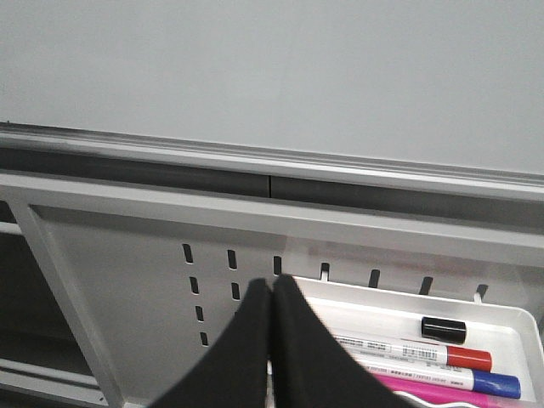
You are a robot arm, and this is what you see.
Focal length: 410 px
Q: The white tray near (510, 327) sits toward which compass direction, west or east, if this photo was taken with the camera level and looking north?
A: east
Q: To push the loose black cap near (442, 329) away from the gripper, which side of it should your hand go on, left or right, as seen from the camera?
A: left
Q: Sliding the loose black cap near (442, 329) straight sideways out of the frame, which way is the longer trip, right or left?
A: left
